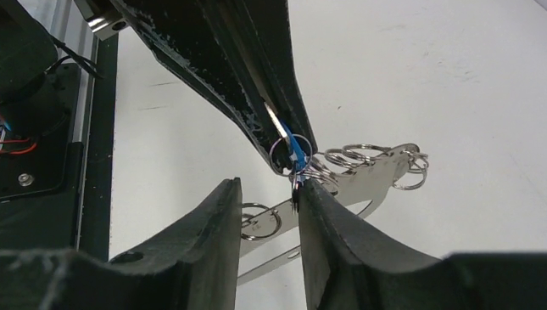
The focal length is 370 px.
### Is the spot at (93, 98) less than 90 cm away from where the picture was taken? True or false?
True.

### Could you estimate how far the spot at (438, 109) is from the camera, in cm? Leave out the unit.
46.4

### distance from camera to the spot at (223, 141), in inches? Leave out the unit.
16.6

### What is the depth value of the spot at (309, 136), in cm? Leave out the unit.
14.5

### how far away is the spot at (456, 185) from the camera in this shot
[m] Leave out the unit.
0.396

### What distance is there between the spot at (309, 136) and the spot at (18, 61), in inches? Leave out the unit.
12.7

